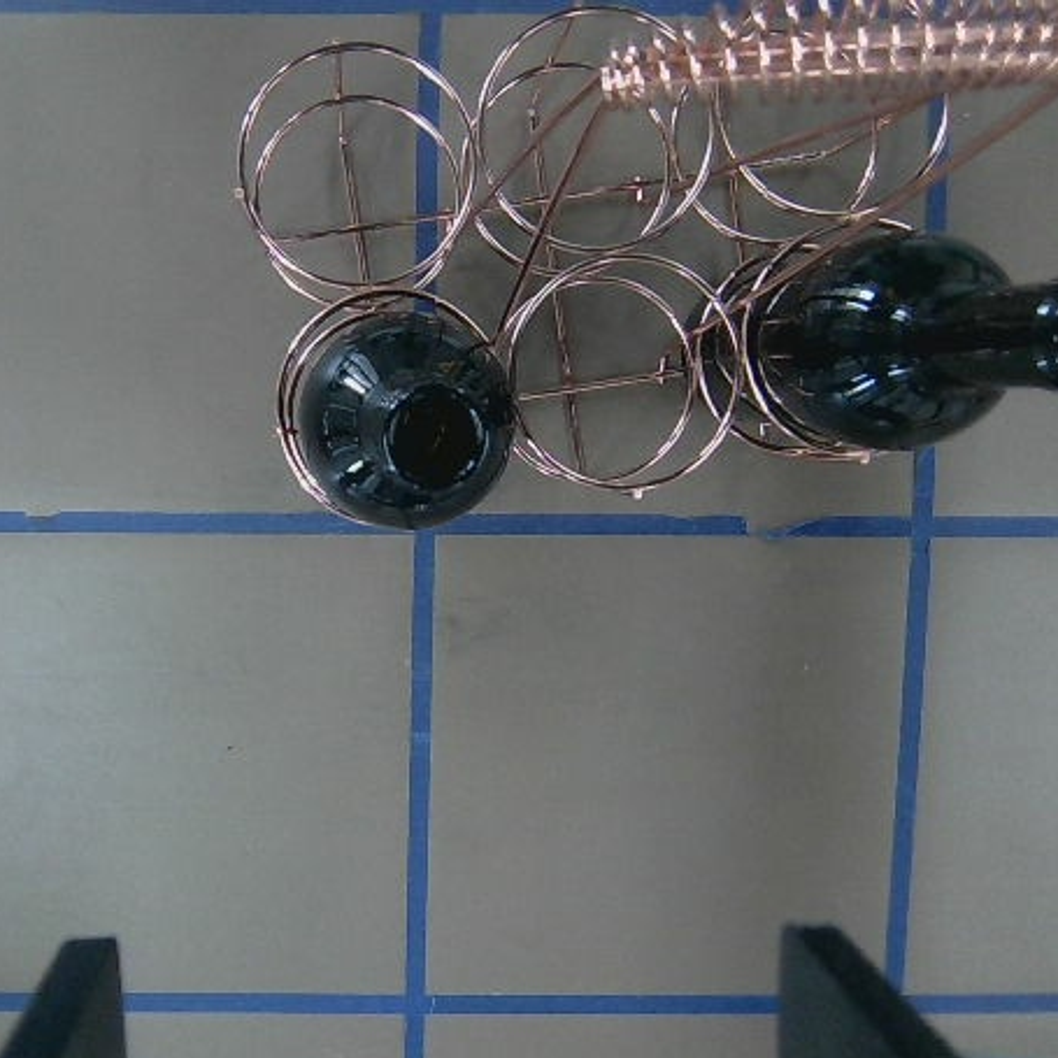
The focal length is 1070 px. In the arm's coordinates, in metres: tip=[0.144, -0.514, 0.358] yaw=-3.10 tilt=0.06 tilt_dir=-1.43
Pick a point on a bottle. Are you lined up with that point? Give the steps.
Bottle: pixel (887, 347)
Spot straight below the gripper: (396, 653)
Offset right in the picture ≈ 0.151 m
Offset up in the picture ≈ 0.114 m
Picture right, in the arm's axes = (cos(yaw), sin(yaw)) = (cos(-3.10), sin(-3.10)) = (-0.999, -0.042)
Picture up, in the arm's axes = (-sin(yaw), cos(yaw)) = (0.042, -0.999)
Move = offset right × picture right + offset up × picture up = 0.151 × (-0.999, -0.042) + 0.114 × (0.042, -0.999) = (-0.146, -0.120) m
Goal = tip + move = (0.144, -0.514) + (-0.146, -0.120) = (-0.002, -0.634) m
Distance to move = √((-0.146)² + (-0.120)²) = 0.189 m
Lined up (within 0.02 m)? 0.189 ≥ 0.02, so no
